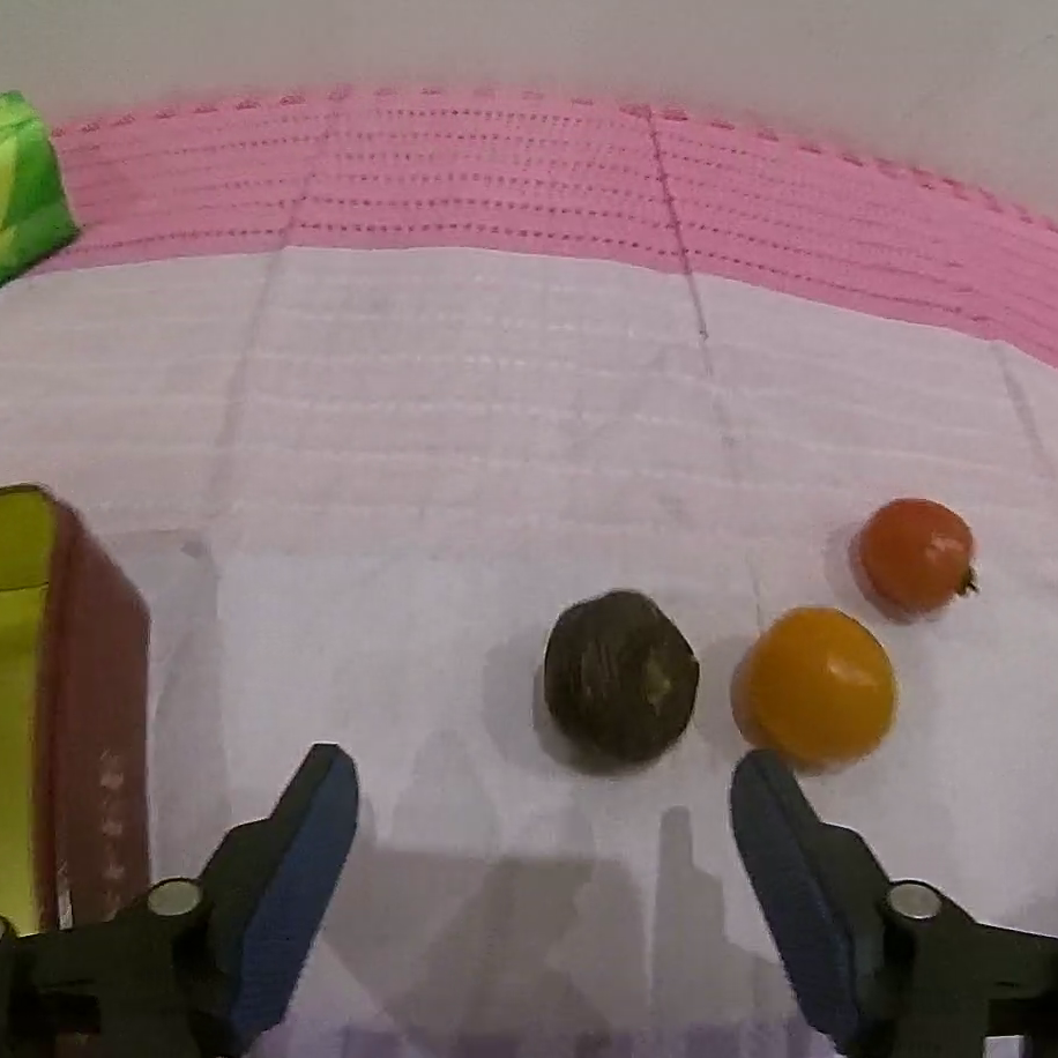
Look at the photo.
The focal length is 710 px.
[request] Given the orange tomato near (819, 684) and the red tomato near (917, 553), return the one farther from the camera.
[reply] the red tomato
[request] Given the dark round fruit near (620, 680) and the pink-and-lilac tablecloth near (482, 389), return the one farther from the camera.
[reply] the pink-and-lilac tablecloth
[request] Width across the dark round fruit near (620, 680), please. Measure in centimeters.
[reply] 3.8 centimetres
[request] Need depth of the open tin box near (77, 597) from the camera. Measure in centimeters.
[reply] 12.5 centimetres
